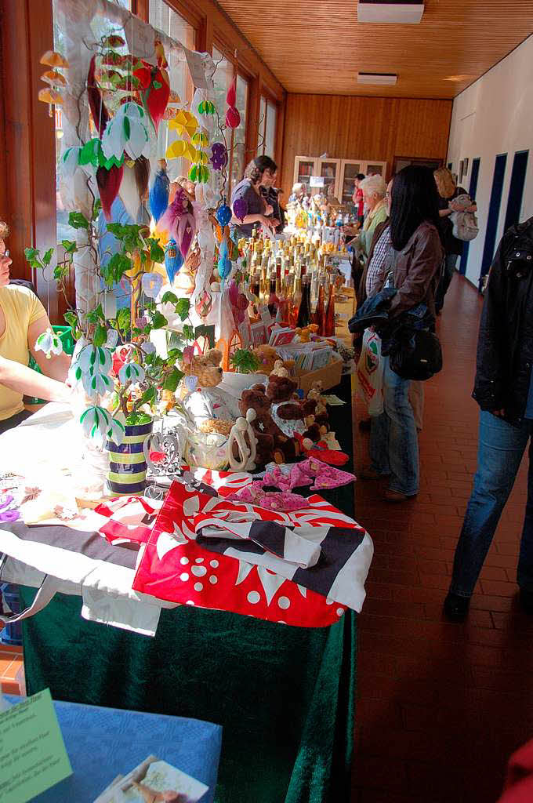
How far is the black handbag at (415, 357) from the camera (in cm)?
312.1
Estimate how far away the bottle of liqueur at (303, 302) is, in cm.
389.3
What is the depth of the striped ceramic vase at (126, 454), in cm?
158.0
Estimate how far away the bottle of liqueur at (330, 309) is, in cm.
387.5
